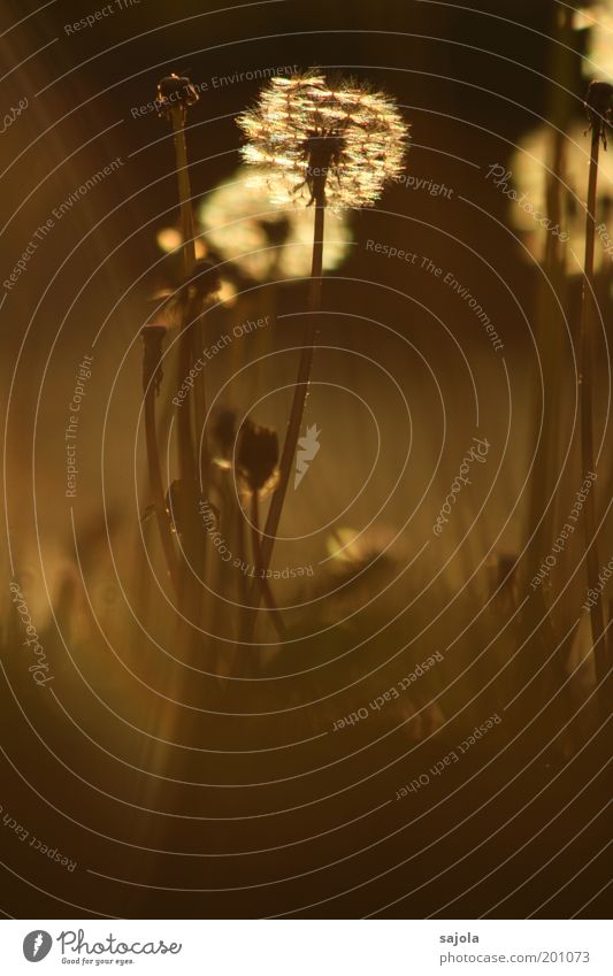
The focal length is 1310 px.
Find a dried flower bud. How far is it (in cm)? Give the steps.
Position in the image: (257, 455)
Edge pixels: (251, 421), (259, 490)
Apparent span = sqrt((259 - 251)**2 + (490 - 421)**2) = 69 px
Physical span ~ 2.0 cm
Depth = focal length * physical span / apparent span = 1310 * 2.0 / 69 = 38.0 cm
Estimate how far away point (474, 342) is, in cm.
37.7
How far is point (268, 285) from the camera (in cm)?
37.4
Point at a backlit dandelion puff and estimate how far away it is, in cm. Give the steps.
Position in the image: (316, 173)
Edge pixels: (247, 642), (330, 85)
Apparent span = sqrt((330 - 247)**2 + (642 - 85)**2) = 563 px
Physical span ~ 16.0 cm
Depth = focal length * physical span / apparent span = 1310 * 16.0 / 563 = 37.2 cm
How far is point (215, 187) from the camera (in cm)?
37.3
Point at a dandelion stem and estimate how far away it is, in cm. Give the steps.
Position in the image: (588, 409)
Edge pixels: (592, 124), (602, 704)
Apparent span = sqrt((602 - 592)**2 + (704 - 124)**2) = 580 px
Physical span ~ 16.7 cm
Depth = focal length * physical span / apparent span = 1310 * 16.7 / 580 = 37.7 cm
